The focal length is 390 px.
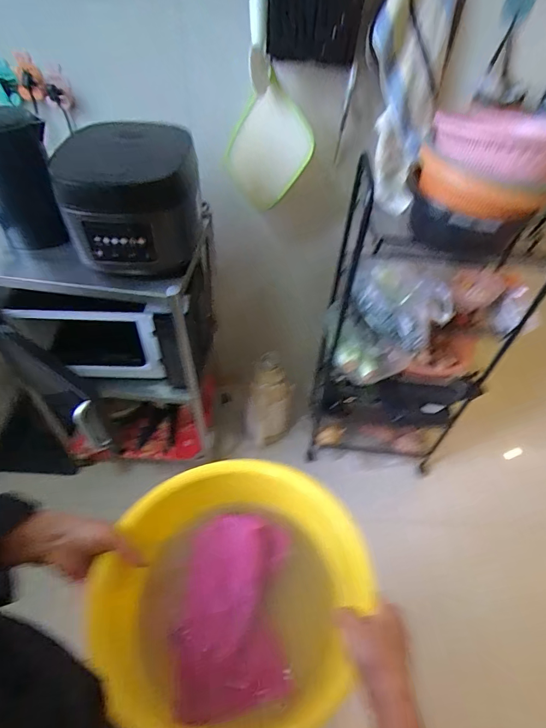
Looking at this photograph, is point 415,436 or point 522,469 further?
point 522,469

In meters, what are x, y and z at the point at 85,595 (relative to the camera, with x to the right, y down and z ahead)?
(-0.207, 0.256, 0.433)

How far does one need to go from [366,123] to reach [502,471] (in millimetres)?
1799

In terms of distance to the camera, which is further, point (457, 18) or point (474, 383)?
point (474, 383)

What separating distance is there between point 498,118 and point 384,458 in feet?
3.509

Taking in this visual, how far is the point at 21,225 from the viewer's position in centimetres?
88.0

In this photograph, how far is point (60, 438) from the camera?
1.226m

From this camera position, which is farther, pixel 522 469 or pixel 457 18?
pixel 522 469

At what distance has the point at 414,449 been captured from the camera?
138.4 centimetres

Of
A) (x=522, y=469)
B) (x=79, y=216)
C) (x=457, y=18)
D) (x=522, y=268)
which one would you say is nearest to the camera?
(x=79, y=216)

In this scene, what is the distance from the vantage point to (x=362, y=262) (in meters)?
0.953

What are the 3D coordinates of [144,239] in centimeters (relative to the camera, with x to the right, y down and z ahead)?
(-23.3, -22.6, 71.4)

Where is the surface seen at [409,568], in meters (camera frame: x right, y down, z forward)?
(0.477, 0.715, 1.367)

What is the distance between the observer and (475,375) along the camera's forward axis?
108.7cm

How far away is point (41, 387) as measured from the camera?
3.571ft

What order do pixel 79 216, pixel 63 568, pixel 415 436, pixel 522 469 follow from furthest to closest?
pixel 522 469 > pixel 415 436 > pixel 79 216 > pixel 63 568

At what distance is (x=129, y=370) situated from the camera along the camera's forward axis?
104.0 centimetres

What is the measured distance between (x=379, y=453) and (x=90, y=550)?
1.146m

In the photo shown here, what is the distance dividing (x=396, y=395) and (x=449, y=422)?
0.656ft

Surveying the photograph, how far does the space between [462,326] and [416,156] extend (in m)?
0.464

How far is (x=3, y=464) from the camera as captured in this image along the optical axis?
1.309 meters

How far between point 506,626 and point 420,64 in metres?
2.043

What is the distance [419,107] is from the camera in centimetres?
84.5
